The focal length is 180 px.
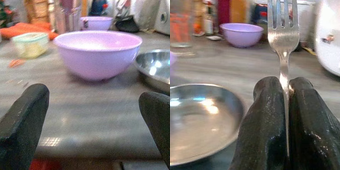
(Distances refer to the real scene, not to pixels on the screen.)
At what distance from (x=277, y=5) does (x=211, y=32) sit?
613 mm

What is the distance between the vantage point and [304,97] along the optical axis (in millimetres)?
72

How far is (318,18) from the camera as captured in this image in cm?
46.0

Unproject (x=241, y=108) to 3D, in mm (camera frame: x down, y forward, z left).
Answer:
(32, 243, 17)

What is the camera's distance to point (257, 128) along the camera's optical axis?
2.35 inches

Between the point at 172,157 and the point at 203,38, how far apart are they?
0.54 m

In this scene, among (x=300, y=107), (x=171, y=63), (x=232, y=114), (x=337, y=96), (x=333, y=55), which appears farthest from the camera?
(x=333, y=55)

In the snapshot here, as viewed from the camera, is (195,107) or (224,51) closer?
(195,107)

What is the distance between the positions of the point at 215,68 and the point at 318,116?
1.283ft

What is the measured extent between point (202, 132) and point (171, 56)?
0.15 metres

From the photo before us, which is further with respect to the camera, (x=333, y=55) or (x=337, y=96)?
(x=333, y=55)

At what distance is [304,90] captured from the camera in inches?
3.07

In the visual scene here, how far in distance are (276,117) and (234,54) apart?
0.49 metres

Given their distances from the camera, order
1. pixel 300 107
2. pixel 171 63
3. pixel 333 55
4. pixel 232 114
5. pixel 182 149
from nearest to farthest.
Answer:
pixel 300 107
pixel 182 149
pixel 232 114
pixel 171 63
pixel 333 55

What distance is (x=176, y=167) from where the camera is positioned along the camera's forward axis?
0.19 m

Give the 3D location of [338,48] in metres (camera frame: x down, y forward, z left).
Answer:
(-0.091, 0.415, -0.205)

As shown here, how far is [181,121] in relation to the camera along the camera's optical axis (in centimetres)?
25.5

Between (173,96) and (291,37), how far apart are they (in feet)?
0.72

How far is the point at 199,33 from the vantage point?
2.312 feet

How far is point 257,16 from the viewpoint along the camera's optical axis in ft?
2.17

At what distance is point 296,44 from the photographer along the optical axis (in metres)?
0.12

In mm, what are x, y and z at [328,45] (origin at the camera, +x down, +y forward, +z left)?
(-98, 425, -183)
